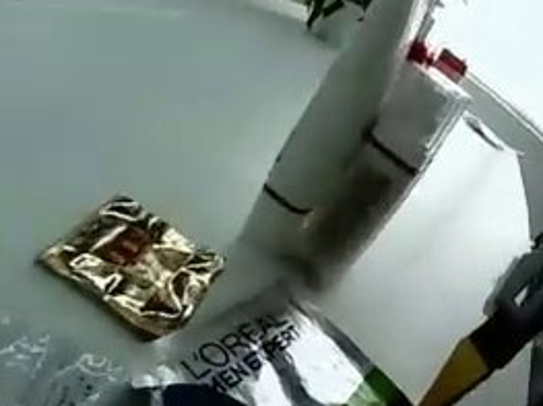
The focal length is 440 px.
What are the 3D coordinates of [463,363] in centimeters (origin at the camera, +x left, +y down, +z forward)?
(-9.1, 6.8, 17.5)

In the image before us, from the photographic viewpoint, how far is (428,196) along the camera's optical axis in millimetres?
451

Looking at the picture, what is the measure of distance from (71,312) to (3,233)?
47 mm

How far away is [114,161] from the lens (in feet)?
0.746

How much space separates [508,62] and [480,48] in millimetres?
188

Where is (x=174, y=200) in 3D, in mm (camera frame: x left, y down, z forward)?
(51, -1, 225)

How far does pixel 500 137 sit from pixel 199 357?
2.505 metres

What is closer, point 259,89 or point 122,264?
point 122,264

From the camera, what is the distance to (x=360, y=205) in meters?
0.201

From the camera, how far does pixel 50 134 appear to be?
219 millimetres

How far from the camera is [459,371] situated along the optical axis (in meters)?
0.174

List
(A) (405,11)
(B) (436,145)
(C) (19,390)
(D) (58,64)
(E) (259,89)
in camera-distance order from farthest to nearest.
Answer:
1. (E) (259,89)
2. (D) (58,64)
3. (B) (436,145)
4. (A) (405,11)
5. (C) (19,390)

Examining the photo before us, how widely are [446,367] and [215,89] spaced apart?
30.1cm

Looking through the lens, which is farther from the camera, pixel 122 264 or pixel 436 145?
pixel 436 145

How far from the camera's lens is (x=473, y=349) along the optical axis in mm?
176

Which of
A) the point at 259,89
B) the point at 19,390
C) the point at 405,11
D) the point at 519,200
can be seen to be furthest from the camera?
the point at 519,200

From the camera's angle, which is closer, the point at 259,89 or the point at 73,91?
the point at 73,91

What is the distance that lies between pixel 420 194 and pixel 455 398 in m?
0.293

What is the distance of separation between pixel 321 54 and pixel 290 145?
0.689 metres

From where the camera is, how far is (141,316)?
15.6cm

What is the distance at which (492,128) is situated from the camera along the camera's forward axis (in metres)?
2.232

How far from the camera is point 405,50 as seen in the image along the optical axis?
0.572 ft

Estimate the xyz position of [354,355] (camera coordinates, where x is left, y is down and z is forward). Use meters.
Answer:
(-0.042, 0.071, 0.197)
